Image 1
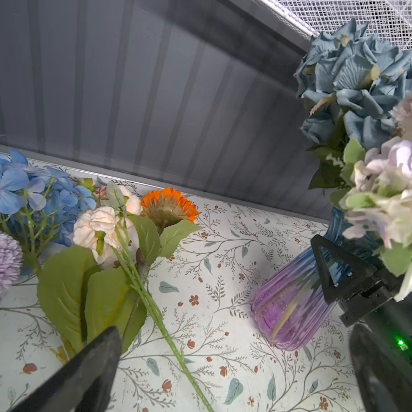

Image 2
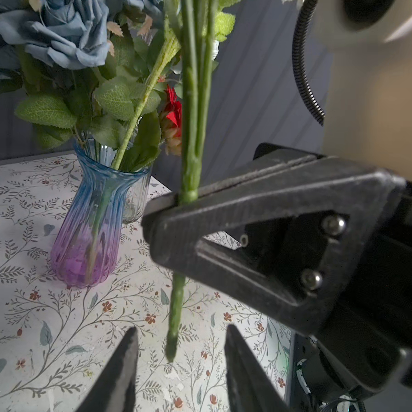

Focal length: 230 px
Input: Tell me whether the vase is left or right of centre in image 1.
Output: Right
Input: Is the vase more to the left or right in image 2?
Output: Left
